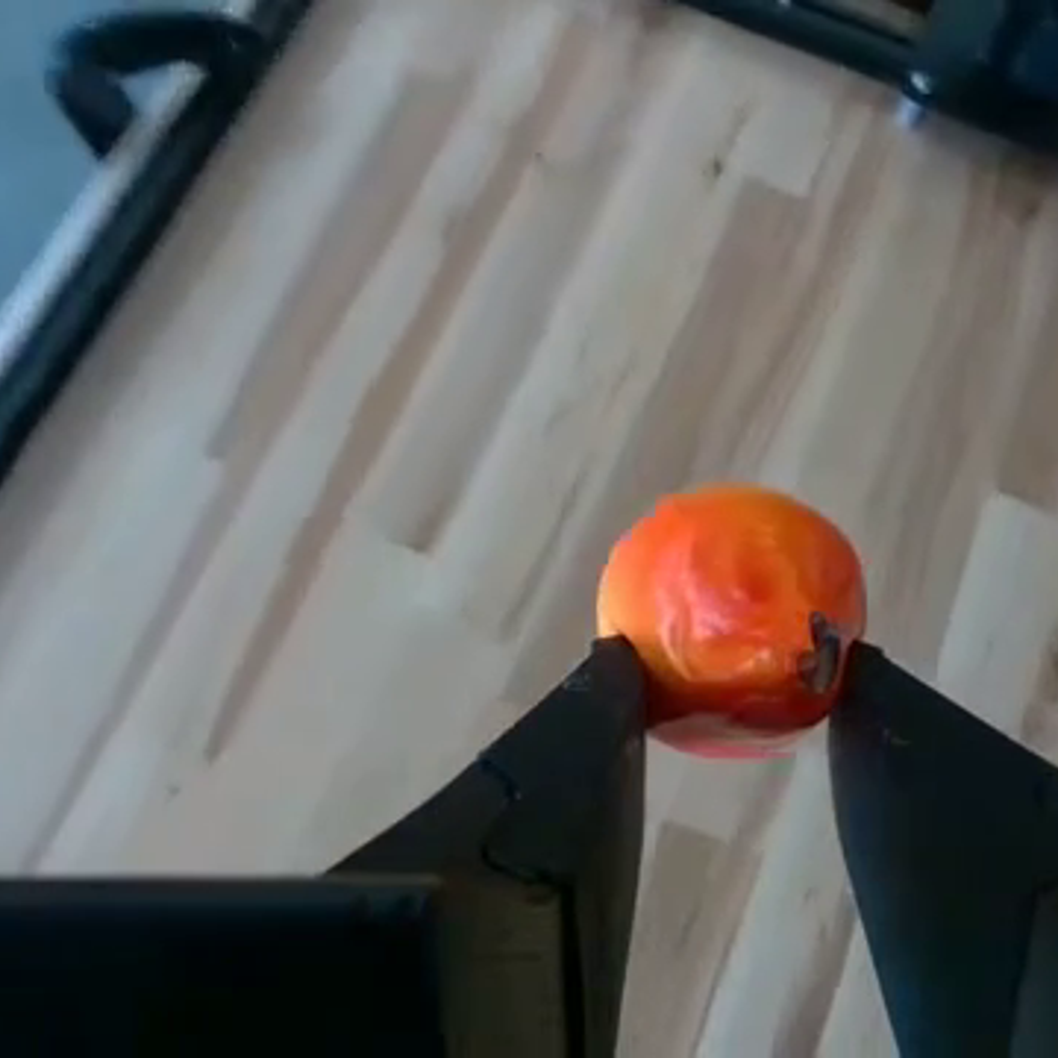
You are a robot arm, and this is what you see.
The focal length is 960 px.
Please check if the small orange-red fruit at (733, 615)'s width goes beyond 4.2 centimetres.
A. Yes
B. No
B. No
